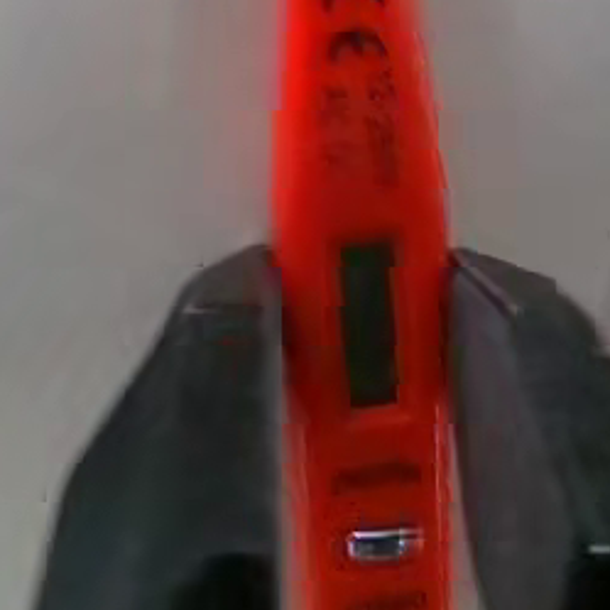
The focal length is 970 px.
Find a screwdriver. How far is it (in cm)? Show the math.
Location: (361, 241)
Opposite edges: (272, 176), (441, 175)
Size in the image = √((441 − 272)² + (176 − 175)²) = 169 px
Actual size ≈ 1.6 cm
Distance = focal length × actual size / size in the image = 970 × 1.6 / 169 = 9.2 cm
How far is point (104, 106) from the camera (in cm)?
9.6
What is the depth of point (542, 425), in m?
0.07
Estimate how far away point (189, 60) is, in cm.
9.6
